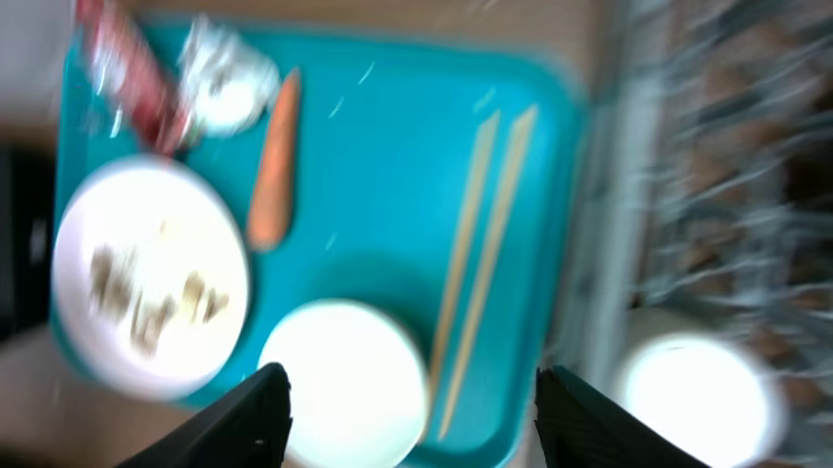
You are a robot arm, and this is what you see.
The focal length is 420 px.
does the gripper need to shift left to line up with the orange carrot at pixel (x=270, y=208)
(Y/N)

Y

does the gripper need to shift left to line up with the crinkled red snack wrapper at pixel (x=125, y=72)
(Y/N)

Y

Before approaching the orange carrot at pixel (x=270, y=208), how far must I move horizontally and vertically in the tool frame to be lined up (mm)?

left 105 mm; down 40 mm

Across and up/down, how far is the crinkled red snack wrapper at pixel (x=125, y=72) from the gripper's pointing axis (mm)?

left 232 mm; up 49 mm

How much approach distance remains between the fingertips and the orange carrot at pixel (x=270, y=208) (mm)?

212 mm

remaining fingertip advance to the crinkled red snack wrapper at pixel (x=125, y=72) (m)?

0.284 m

